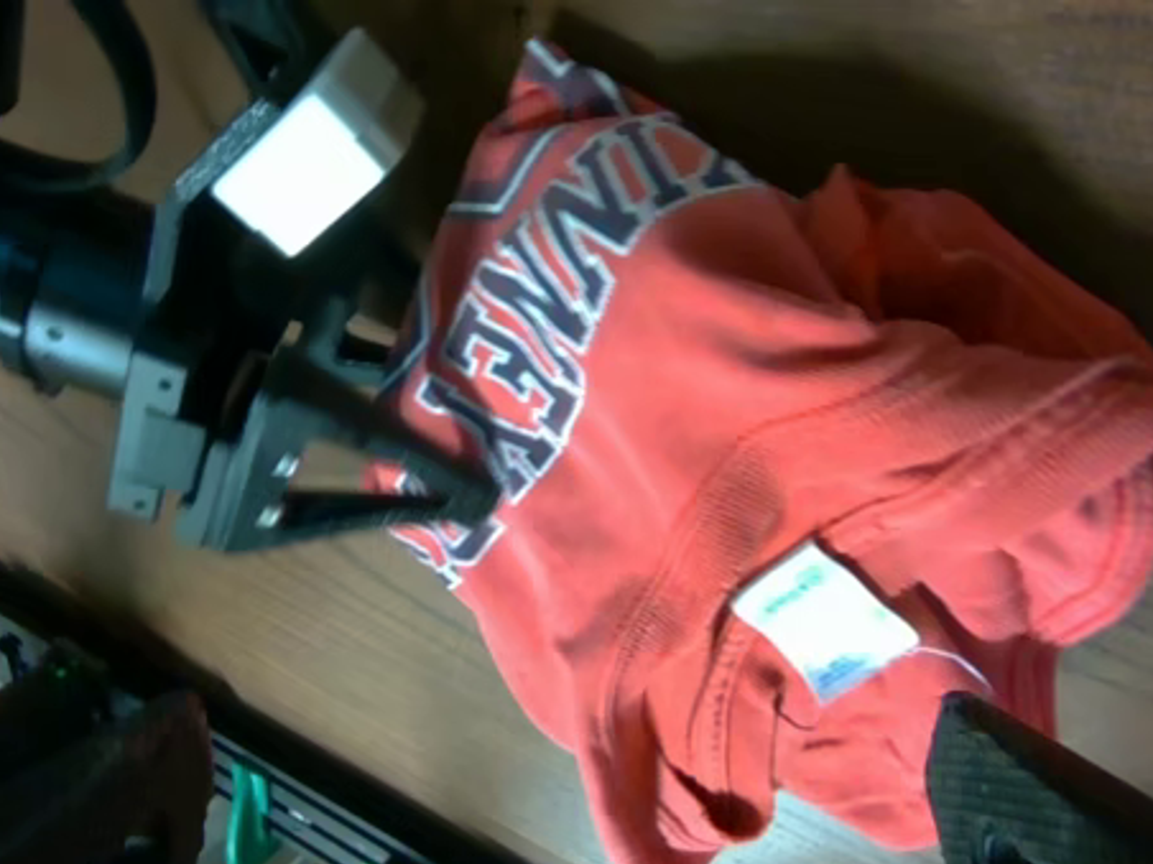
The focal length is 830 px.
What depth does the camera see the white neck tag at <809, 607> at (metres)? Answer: Approx. 0.198 metres
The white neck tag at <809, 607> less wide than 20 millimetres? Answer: No
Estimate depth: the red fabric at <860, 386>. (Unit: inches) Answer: Approx. 6.9 inches
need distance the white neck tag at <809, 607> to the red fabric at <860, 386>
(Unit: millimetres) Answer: Approx. 56 millimetres
